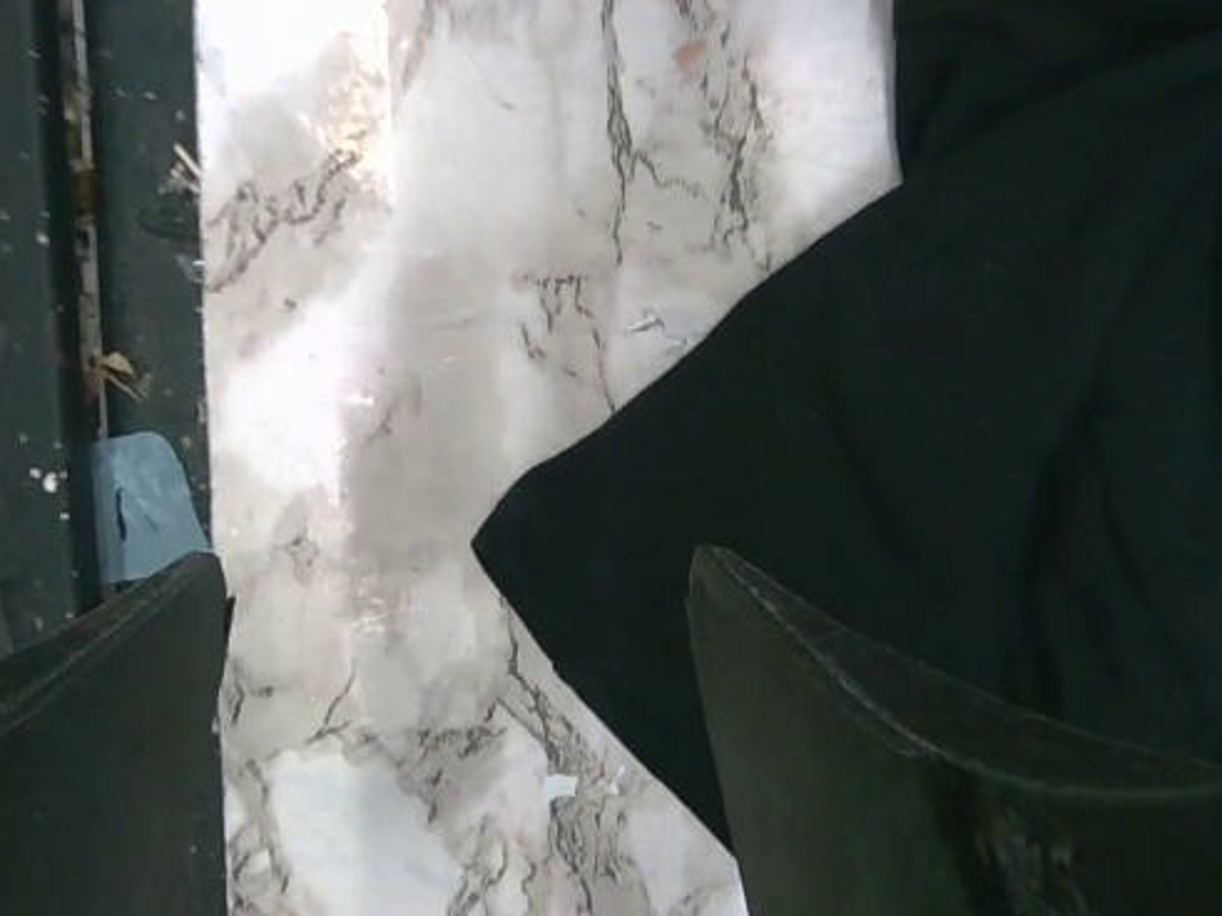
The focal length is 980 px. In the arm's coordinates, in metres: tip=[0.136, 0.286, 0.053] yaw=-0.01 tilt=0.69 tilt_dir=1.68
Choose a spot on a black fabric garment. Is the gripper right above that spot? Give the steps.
Black fabric garment: pixel (989, 424)
Going straight down, the gripper lands at: (484, 502)
Offset right in the picture ≈ 0.089 m
Offset up in the picture ≈ 0.019 m
Picture right, in the arm's axes = (cos(yaw), sin(yaw)) = (cos(-0.01), sin(-0.01)) = (1.000, -0.010)
Picture up, in the arm's axes = (-sin(yaw), cos(yaw)) = (0.010, 1.000)
Move = offset right · picture right + offset up · picture up = 0.089 · (1.000, -0.010) + 0.019 · (0.010, 1.000) = (0.089, 0.018) m
New position = tip + move = (0.136, 0.286) + (0.089, 0.018) = (0.225, 0.304) m
Length of the move = √(0.089² + 0.018²) = 0.091 m
Lined up (within 0.02 m)? 0.091 ≥ 0.02, so no
